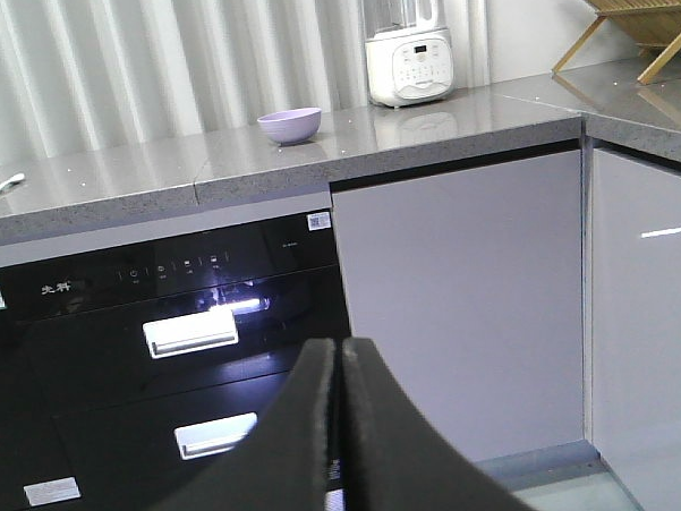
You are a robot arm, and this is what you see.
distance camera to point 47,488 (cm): 117
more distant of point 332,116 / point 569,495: point 332,116
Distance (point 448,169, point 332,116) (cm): 55
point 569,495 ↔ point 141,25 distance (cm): 155
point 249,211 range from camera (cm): 100
